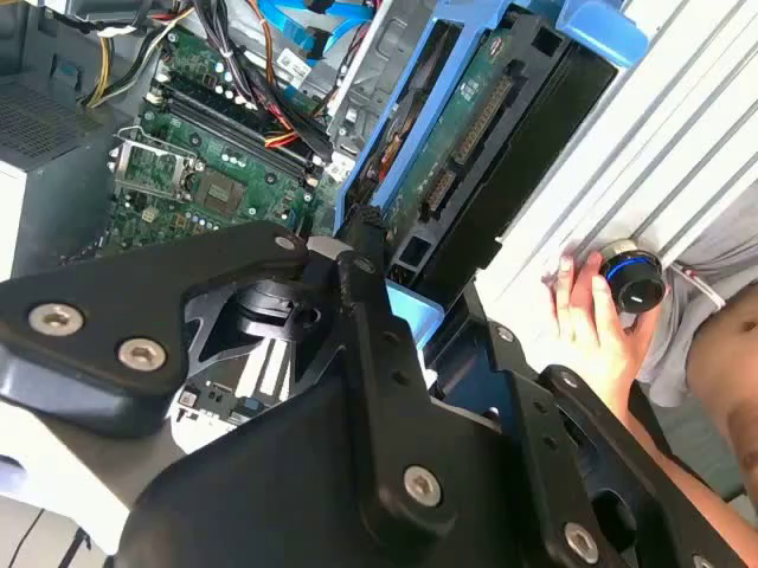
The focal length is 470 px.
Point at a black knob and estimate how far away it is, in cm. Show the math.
Pixel: (629, 275)
Opposite edges: (618, 241), (650, 309)
Span in pixels = √((650 − 618)² + (309 − 241)²) = 75 px
Physical span ≈ 7.6 cm
Depth = focal length × physical span / span in pixels = 470 × 7.6 / 75 = 47.6 cm
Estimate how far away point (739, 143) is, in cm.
43.5
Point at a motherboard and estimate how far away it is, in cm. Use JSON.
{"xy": [201, 178], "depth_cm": 44.3}
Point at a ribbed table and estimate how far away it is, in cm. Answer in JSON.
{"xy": [663, 154], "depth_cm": 44.2}
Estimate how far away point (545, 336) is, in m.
0.55
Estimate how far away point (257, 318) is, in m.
0.11
